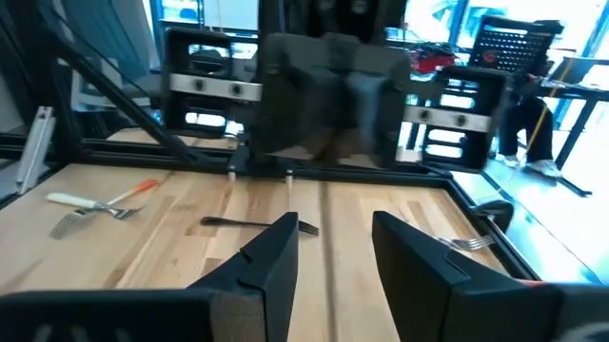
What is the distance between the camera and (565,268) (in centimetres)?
174.3

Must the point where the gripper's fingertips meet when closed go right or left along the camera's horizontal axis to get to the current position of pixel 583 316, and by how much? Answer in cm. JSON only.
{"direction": "right", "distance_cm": 2.1}

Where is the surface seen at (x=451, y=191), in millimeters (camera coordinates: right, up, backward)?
(273, -39, -596)

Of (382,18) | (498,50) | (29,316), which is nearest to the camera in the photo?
(29,316)

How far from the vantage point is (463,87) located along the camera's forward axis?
0.176m

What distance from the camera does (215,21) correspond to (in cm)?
288.6

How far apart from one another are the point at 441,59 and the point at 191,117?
2.504 m

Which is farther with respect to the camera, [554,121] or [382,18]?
[554,121]

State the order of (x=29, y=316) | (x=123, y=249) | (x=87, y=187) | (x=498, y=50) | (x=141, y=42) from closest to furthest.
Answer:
(x=29, y=316), (x=123, y=249), (x=87, y=187), (x=498, y=50), (x=141, y=42)

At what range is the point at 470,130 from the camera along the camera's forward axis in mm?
169

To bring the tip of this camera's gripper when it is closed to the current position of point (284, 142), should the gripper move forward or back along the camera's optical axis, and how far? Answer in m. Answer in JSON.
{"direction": "forward", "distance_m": 0.038}

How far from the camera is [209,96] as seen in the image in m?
0.165

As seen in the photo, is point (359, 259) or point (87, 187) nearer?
point (359, 259)

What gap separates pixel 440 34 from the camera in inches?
125.27

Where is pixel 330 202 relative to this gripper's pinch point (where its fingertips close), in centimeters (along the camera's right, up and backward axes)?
(2.5, -3.7, -43.3)

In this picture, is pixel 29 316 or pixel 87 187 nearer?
pixel 29 316

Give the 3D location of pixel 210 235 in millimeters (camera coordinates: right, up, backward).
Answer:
(-142, -91, -440)

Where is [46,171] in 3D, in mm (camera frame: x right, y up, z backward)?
(-466, 0, -539)

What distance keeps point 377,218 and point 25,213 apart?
55.7 centimetres

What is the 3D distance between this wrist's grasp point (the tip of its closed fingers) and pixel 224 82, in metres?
0.101

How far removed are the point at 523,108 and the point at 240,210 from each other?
9.222 ft

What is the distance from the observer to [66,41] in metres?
0.484

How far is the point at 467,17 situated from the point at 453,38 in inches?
8.72

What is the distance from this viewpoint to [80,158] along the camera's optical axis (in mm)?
576

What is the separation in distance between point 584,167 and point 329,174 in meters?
3.495

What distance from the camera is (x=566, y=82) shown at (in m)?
2.216

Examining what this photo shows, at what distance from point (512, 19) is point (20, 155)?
2392 millimetres
